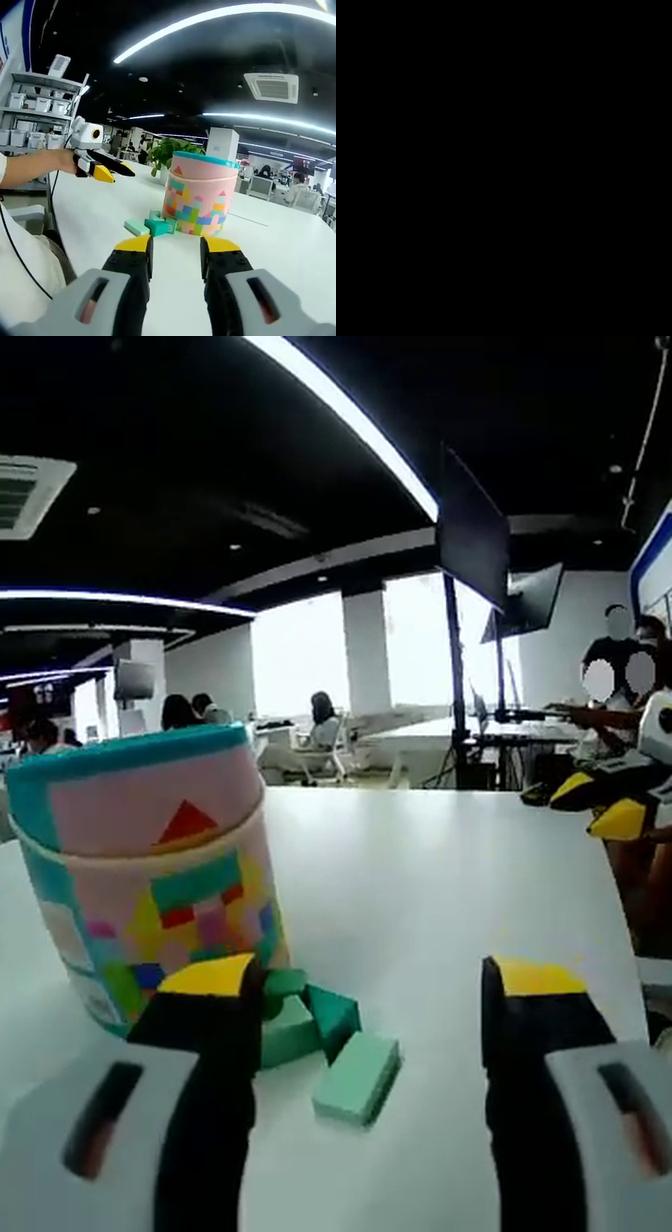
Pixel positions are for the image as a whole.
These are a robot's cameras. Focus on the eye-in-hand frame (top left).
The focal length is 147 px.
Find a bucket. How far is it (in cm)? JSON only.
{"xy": [201, 202], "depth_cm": 34.4}
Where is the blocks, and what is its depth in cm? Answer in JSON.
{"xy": [153, 226], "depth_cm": 31.9}
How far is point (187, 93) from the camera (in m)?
3.427
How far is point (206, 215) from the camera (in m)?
0.348
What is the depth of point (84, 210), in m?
0.349
